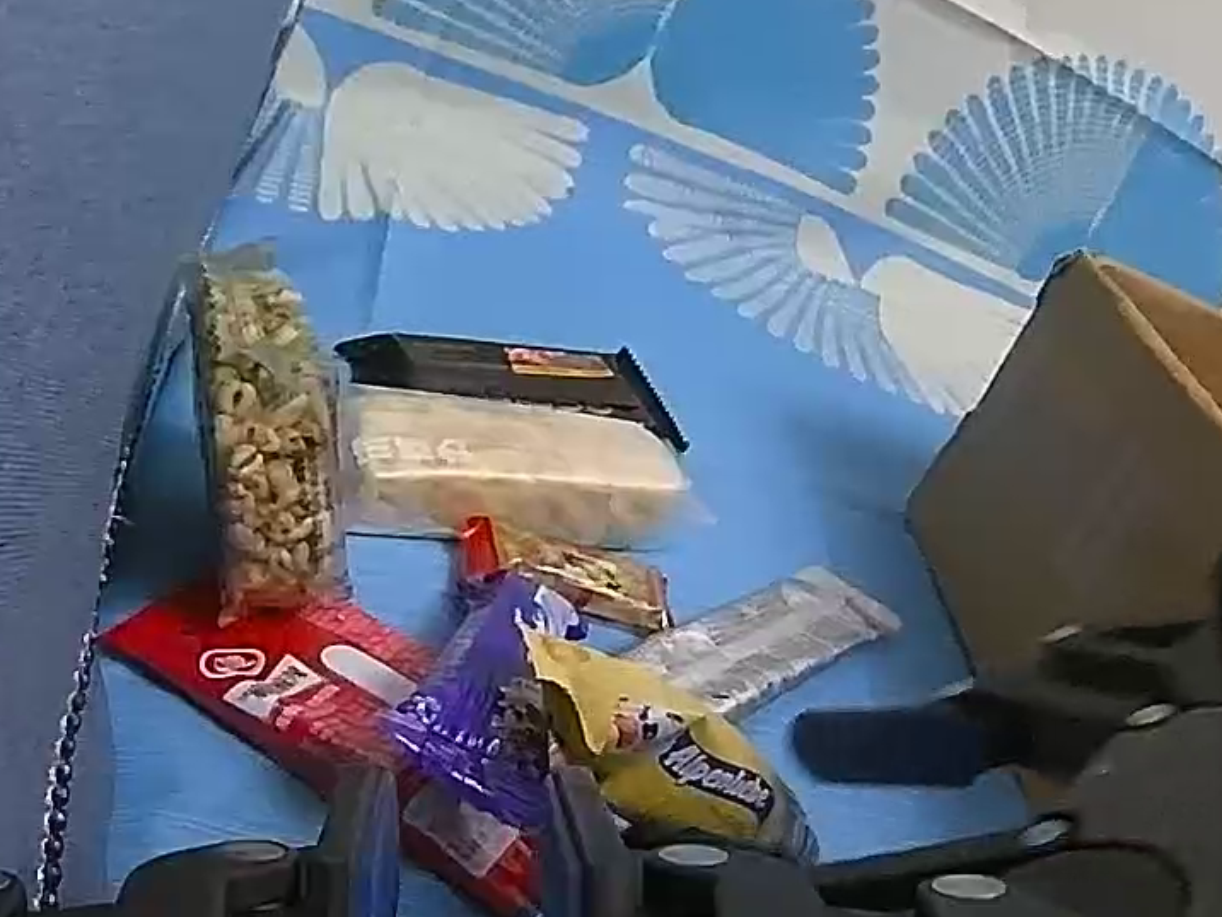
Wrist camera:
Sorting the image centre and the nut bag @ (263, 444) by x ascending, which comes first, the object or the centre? the object
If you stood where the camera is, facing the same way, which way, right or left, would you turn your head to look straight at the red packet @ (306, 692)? left
